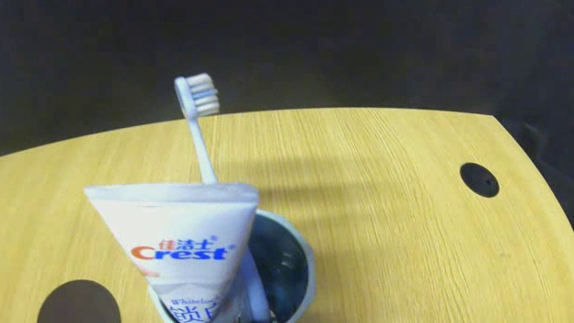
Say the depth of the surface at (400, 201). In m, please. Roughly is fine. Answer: 0.27
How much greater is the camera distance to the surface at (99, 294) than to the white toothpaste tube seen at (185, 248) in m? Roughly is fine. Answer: 0.11
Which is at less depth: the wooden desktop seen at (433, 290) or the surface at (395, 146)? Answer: wooden desktop seen at (433, 290)
